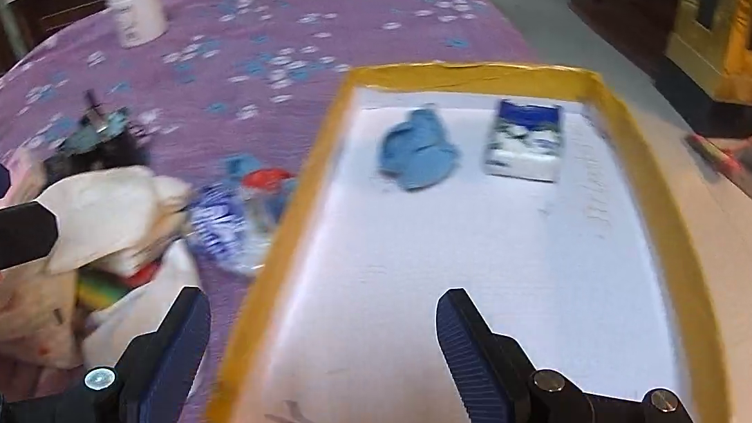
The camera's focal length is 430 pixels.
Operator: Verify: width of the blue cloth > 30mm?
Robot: Yes.
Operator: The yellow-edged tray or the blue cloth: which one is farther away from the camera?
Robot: blue cloth
